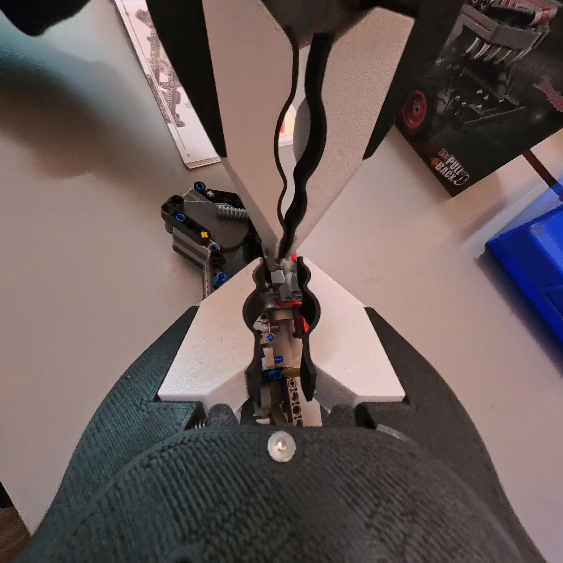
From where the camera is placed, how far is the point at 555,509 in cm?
20.5

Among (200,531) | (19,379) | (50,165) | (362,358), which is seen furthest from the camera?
(50,165)

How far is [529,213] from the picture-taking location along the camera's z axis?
0.823 feet

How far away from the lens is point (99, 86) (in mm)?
208

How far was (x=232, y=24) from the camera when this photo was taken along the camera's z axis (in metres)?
0.065

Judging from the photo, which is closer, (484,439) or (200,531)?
(200,531)

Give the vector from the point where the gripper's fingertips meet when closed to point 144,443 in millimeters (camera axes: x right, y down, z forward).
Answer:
(-31, 51, -99)

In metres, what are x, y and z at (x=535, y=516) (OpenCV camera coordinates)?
(0.215, 0.199, 0.200)

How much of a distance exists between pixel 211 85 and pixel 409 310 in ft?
0.732

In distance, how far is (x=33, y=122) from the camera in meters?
0.189

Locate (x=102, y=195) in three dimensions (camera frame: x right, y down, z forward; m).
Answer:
(-0.142, -0.068, 0.188)

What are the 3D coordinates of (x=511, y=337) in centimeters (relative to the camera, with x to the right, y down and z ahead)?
(23.2, 5.6, 23.8)

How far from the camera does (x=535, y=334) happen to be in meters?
0.245

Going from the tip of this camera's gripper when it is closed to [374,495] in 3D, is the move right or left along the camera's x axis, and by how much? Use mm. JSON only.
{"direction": "right", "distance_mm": 17}

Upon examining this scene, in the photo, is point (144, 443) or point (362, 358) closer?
point (144, 443)

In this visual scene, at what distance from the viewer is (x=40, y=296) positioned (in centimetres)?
16.3

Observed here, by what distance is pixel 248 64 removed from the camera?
72 mm

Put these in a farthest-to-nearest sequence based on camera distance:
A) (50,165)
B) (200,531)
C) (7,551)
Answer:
(7,551)
(50,165)
(200,531)

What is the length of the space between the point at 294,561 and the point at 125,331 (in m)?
0.175

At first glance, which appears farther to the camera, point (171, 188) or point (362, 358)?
point (171, 188)

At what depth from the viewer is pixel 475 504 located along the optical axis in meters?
0.043

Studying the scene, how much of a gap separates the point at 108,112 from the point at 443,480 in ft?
0.993

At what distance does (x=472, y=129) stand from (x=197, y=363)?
300 mm

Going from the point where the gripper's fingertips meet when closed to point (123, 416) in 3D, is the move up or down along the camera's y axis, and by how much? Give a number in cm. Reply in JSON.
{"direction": "down", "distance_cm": 4.8}

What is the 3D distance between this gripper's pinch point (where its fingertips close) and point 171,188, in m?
0.124

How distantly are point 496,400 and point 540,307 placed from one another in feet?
0.354

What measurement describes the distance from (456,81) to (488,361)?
259 mm
